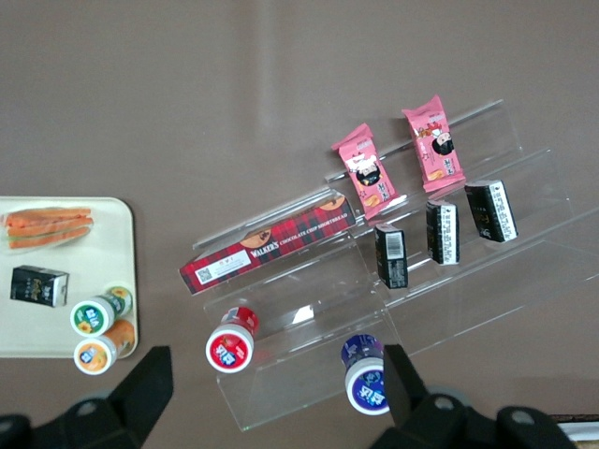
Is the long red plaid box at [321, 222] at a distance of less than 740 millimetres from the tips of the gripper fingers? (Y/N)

Y

